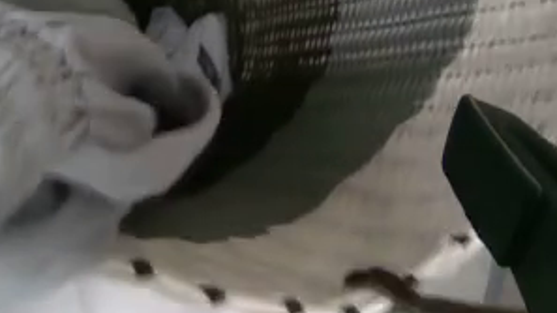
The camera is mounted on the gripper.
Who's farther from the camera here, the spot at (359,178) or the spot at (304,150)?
The spot at (304,150).

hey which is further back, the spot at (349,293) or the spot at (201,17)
The spot at (201,17).

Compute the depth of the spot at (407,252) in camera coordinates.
32.1 cm.

